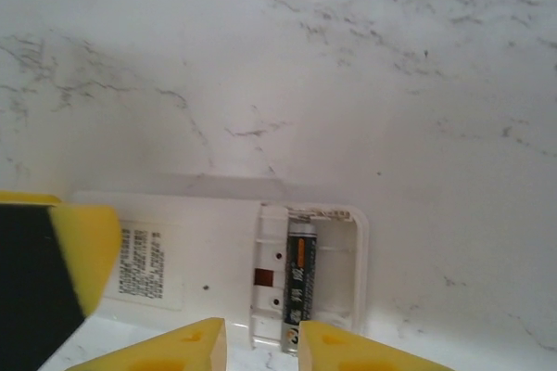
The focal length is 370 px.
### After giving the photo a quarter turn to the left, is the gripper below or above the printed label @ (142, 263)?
Above.

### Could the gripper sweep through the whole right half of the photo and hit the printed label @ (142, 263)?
No.

